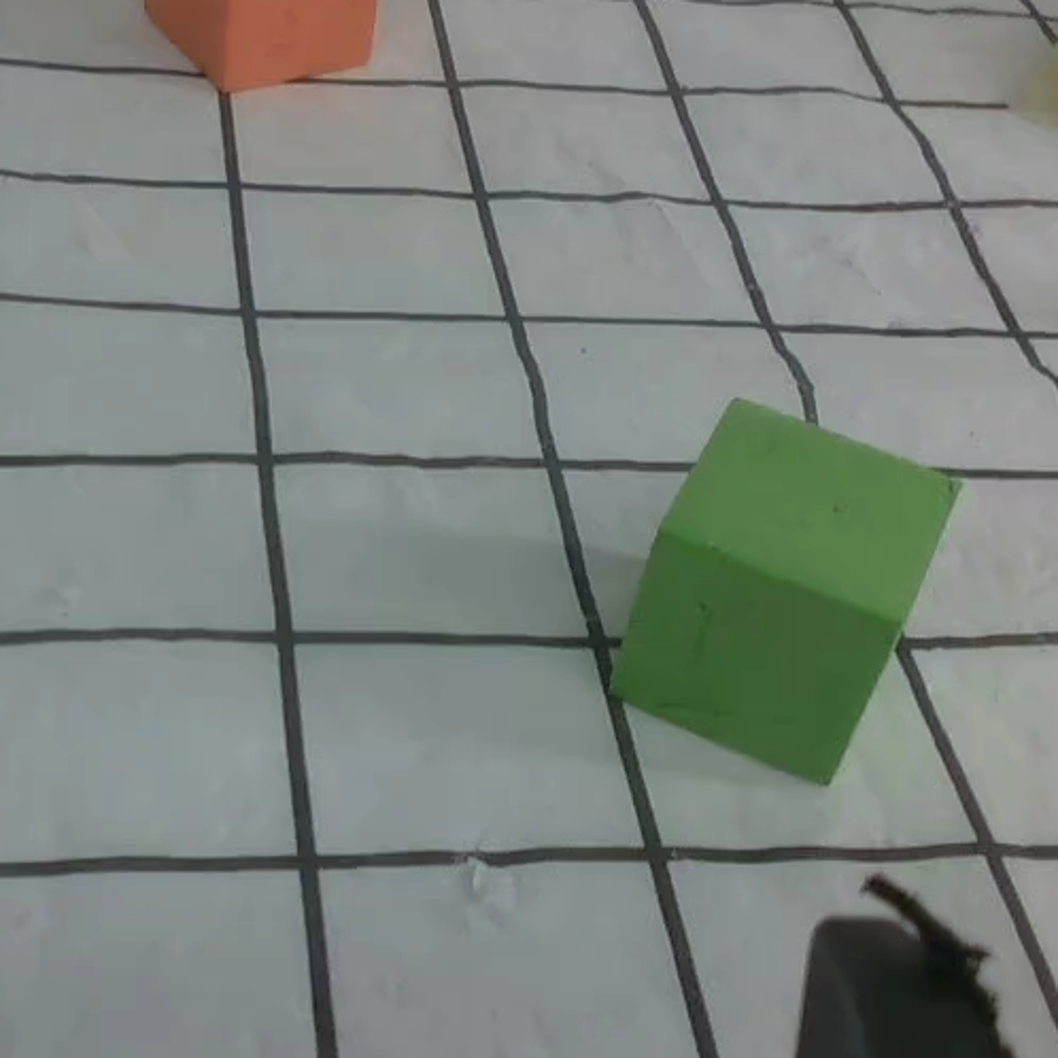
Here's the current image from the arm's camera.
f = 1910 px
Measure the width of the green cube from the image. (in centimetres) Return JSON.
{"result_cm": 3.5}
